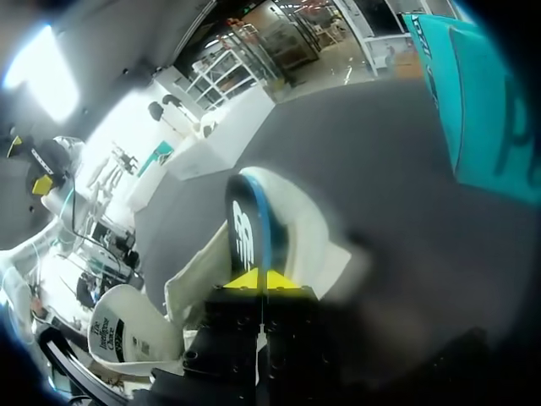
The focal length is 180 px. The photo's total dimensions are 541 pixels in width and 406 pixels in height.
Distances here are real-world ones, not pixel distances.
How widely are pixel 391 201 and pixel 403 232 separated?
3.7 centimetres

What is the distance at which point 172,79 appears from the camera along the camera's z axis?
3.588 metres

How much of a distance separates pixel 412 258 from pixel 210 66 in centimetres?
440.4

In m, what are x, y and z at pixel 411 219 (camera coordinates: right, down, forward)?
(0.141, 0.015, 0.129)

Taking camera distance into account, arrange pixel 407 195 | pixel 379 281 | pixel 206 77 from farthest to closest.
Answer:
pixel 206 77, pixel 407 195, pixel 379 281

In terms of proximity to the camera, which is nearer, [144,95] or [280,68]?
[280,68]

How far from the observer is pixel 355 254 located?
5.94 inches

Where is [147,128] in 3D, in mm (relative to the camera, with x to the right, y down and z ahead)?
(-2936, -1878, 3476)

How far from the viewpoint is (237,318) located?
0.227 ft

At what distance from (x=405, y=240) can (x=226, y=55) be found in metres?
3.982

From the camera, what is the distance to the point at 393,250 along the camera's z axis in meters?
0.128

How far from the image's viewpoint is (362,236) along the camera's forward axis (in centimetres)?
15.6

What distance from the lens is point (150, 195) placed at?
1021 millimetres

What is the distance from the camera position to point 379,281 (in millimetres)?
121

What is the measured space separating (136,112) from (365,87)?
4.959 m

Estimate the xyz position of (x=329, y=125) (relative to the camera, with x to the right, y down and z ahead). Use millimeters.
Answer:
(118, -144, 290)

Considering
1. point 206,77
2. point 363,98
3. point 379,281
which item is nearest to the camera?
point 379,281

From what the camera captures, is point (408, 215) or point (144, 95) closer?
point (408, 215)

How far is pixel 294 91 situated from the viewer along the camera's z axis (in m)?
2.763

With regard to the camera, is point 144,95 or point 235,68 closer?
point 235,68

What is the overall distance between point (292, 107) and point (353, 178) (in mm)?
330

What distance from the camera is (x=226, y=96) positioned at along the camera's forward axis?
352.3 centimetres

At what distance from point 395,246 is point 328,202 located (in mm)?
97
